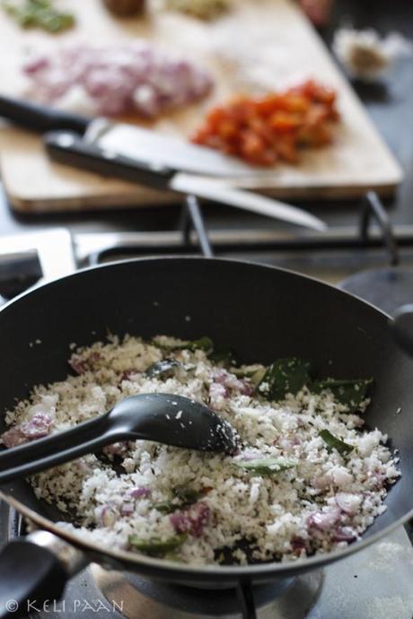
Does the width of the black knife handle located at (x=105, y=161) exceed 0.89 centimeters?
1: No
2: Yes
2
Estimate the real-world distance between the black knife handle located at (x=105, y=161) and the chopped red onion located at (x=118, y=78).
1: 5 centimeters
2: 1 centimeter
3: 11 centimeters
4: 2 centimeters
3
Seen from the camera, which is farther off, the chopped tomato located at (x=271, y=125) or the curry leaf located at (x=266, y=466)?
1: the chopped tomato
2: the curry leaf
1
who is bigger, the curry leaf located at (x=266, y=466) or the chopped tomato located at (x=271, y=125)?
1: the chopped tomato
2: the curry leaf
1
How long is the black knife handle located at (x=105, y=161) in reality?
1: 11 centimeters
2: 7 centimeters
1
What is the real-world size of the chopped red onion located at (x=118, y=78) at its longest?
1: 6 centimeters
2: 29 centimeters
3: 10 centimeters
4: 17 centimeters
4
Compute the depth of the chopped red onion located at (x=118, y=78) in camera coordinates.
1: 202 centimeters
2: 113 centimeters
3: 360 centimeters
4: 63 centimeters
2
